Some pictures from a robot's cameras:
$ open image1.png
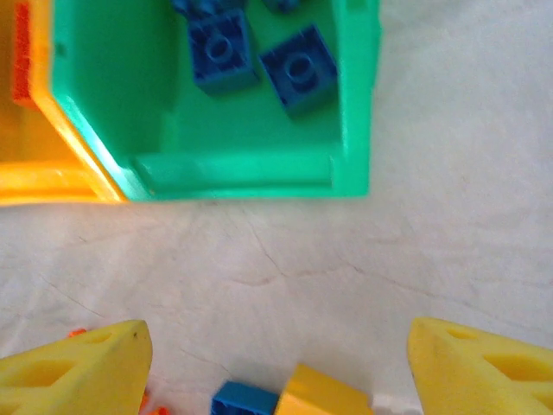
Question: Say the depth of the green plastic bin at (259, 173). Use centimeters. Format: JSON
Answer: {"estimate_cm": 15.0}

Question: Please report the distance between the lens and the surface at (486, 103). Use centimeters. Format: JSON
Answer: {"estimate_cm": 16.2}

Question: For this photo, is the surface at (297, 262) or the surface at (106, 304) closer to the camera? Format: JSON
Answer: {"estimate": "surface at (297, 262)"}

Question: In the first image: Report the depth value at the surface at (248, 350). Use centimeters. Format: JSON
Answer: {"estimate_cm": 19.0}

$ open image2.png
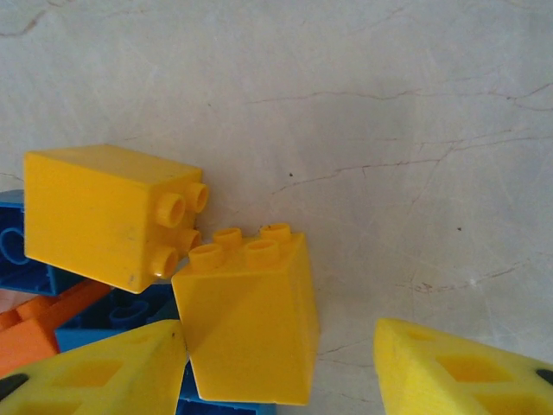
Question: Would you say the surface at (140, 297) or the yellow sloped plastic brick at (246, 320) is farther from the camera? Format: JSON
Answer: {"estimate": "surface at (140, 297)"}

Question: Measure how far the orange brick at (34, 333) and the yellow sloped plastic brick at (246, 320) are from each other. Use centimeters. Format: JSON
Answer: {"estimate_cm": 7.1}

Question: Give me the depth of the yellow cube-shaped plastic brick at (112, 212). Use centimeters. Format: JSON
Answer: {"estimate_cm": 8.8}

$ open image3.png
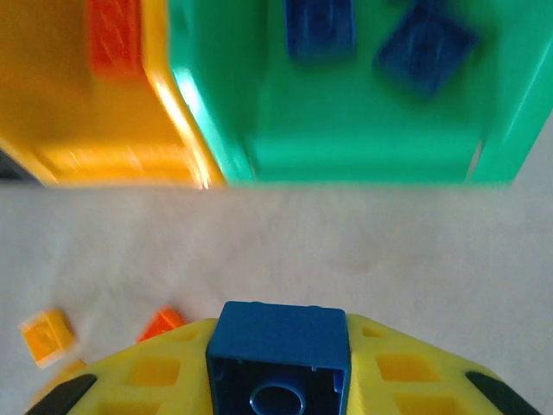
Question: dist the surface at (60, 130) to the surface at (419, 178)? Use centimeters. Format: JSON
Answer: {"estimate_cm": 19.9}

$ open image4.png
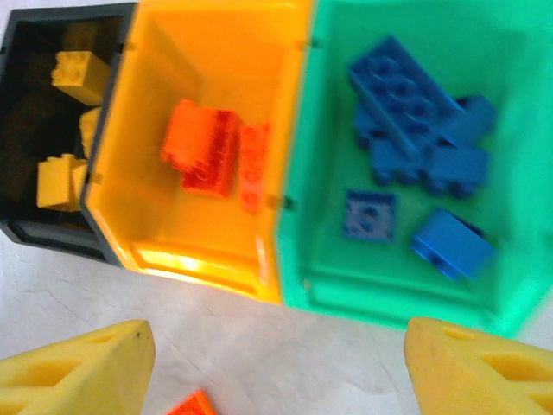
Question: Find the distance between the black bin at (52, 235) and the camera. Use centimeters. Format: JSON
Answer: {"estimate_cm": 26.5}

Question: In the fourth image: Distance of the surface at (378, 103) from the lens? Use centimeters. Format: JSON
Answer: {"estimate_cm": 18.8}

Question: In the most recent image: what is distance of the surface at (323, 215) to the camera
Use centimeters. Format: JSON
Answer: {"estimate_cm": 23.7}

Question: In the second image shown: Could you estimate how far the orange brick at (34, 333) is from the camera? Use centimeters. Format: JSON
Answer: {"estimate_cm": 10.6}

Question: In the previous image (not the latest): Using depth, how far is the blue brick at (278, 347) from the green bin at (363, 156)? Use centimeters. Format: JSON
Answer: {"estimate_cm": 8.8}

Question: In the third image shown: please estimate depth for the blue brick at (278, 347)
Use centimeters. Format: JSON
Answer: {"estimate_cm": 7.5}

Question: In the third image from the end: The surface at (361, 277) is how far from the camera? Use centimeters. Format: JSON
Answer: {"estimate_cm": 10.9}

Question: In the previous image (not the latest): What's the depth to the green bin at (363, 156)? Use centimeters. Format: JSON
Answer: {"estimate_cm": 13.7}

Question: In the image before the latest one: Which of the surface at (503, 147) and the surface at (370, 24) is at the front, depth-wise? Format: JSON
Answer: {"estimate": "surface at (503, 147)"}

